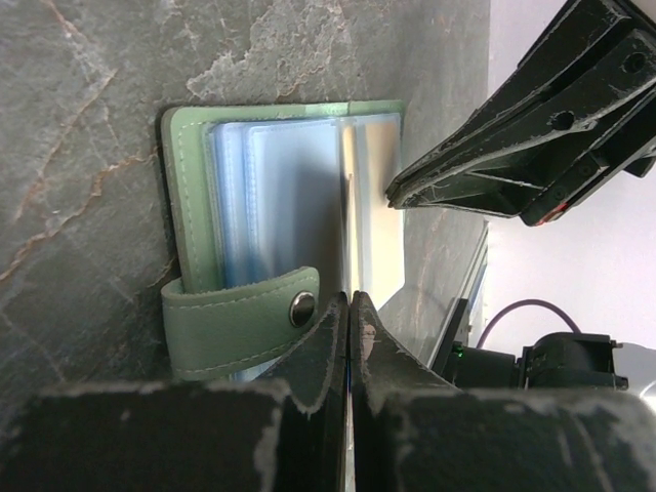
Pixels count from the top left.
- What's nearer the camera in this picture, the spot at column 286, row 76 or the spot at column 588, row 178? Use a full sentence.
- Between the spot at column 286, row 76 and the spot at column 588, row 178, the lens is nearest to the spot at column 286, row 76.
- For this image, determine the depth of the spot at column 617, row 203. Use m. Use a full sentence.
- The z-distance from the camera to the spot at column 617, row 203 is 0.57 metres.
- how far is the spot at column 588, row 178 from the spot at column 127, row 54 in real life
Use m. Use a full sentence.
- In the real scene, the spot at column 127, row 54 and the spot at column 588, row 178 are separated by 0.20 metres, point to point.
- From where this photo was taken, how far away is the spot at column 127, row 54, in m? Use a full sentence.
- From the look of it, the spot at column 127, row 54 is 0.10 metres from the camera.
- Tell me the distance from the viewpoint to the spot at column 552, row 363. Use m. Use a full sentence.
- The spot at column 552, row 363 sits 0.37 metres from the camera.
